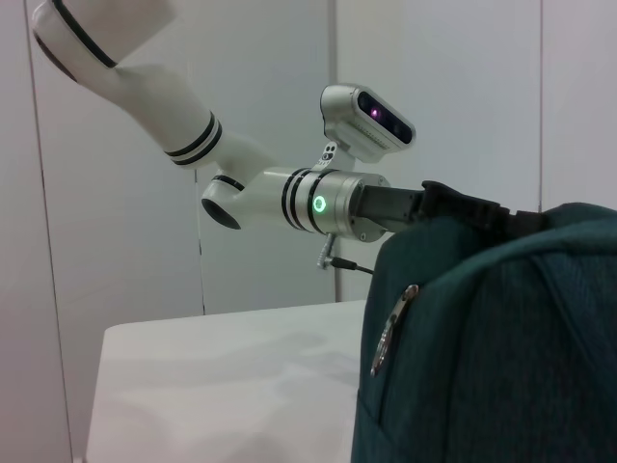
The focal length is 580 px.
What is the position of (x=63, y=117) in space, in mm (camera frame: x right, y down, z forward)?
(-618, -286, 1445)

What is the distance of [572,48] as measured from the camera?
746 millimetres

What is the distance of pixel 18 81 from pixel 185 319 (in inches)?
36.08

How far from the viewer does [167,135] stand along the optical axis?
1.746 ft

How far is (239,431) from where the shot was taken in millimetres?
501

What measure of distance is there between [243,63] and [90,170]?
0.47 meters

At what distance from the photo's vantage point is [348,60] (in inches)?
58.04

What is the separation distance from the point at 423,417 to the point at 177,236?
4.373 ft

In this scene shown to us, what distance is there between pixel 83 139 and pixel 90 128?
31 millimetres

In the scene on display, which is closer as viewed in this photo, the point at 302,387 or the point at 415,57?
the point at 302,387

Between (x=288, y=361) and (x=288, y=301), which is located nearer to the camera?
(x=288, y=361)

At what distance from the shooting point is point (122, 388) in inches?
23.58

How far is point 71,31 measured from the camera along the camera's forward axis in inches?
17.49

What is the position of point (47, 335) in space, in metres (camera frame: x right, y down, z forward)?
(-0.696, 0.264, 1.534)

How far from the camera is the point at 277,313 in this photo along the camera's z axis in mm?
882

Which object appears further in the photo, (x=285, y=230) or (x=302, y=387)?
(x=285, y=230)

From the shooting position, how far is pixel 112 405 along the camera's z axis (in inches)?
21.87
